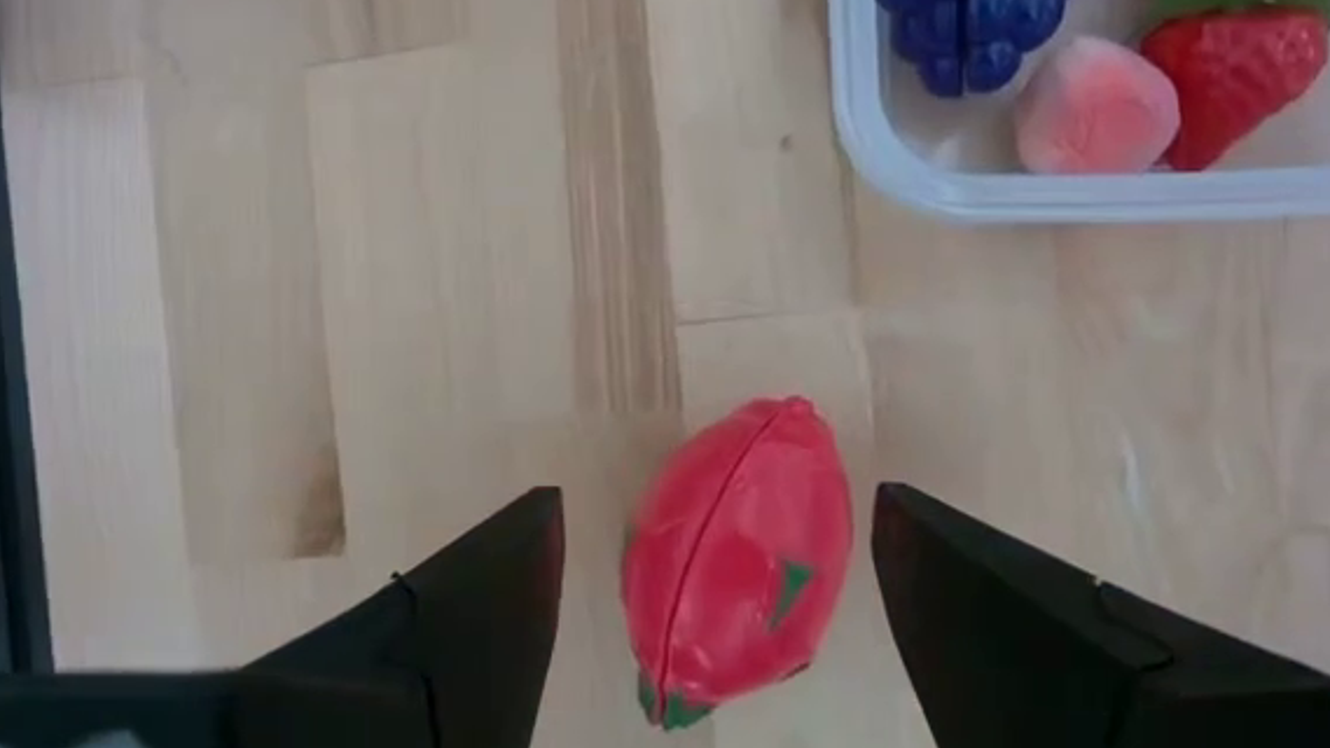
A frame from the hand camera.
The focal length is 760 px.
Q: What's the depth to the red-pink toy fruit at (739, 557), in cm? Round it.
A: 15 centimetres
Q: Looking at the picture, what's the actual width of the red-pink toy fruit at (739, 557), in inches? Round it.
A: 2 inches
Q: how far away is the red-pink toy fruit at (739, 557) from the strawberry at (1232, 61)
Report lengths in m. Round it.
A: 0.14 metres
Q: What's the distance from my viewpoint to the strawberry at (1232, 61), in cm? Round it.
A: 15 centimetres
